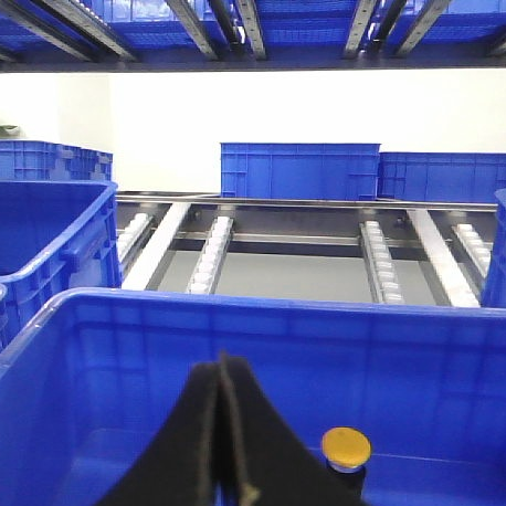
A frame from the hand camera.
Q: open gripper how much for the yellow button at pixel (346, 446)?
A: 3.8 centimetres.
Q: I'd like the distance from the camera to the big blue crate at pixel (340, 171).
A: 149.4 centimetres.
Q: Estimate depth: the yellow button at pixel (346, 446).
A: 43.5 centimetres.
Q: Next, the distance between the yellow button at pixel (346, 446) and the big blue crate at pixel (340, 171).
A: 115.2 centimetres.
